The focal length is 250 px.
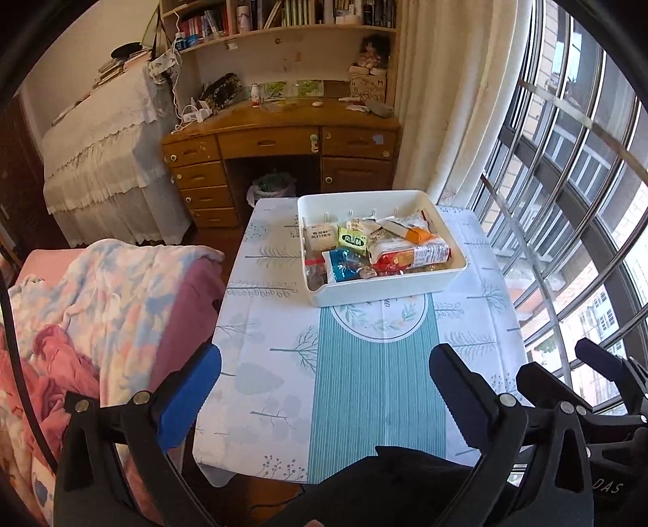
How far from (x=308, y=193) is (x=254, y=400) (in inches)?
56.38

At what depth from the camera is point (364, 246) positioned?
0.483 m

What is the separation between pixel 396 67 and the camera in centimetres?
84.0

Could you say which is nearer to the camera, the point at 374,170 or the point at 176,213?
the point at 374,170

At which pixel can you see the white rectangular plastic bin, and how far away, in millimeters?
(389,288), 445 millimeters

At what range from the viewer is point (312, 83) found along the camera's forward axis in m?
1.177

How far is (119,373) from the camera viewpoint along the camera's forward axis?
470 millimetres

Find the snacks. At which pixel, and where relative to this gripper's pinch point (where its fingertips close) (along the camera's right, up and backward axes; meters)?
(377, 251), offset (0.103, 0.078, -0.329)

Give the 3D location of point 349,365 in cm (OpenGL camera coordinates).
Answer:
(4.7, -15.8, -41.5)

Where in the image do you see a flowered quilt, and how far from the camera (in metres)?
[109, 292], 0.644 metres

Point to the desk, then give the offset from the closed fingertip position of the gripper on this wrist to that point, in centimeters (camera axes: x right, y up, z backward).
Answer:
(276, 341), offset (-8.5, -8.7, -31.4)

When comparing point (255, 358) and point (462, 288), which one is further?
point (462, 288)

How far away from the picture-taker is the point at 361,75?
1028mm

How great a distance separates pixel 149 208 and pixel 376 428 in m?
1.550

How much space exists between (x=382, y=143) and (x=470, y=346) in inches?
36.19

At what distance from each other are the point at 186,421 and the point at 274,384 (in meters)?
0.347

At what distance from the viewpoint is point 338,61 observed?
103.8 cm

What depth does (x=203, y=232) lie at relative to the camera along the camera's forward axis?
1521 millimetres

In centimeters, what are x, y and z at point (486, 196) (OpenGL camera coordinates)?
(56.9, 27.0, -69.7)

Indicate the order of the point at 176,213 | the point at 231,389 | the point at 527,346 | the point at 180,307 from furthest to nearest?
the point at 176,213, the point at 180,307, the point at 527,346, the point at 231,389

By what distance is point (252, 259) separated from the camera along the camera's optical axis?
55.9 cm

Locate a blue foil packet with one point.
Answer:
(342, 264)
